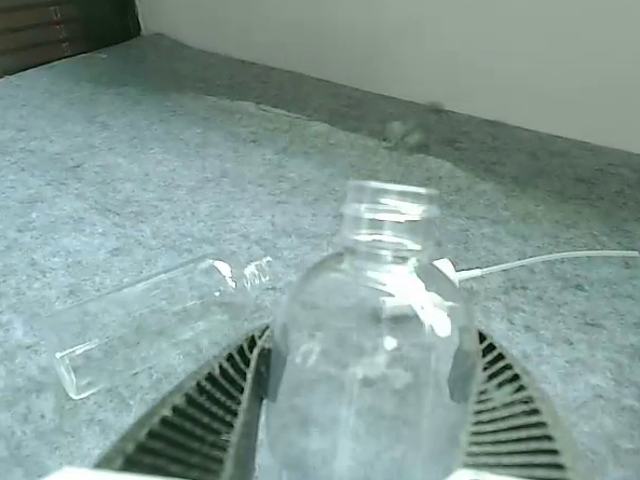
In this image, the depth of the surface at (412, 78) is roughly 483 millimeters.
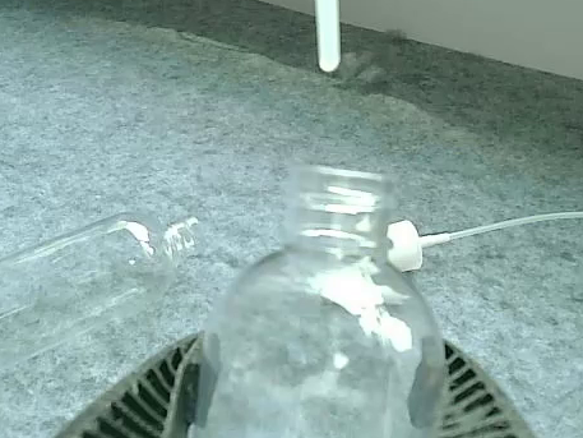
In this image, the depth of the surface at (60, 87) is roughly 409 millimeters.
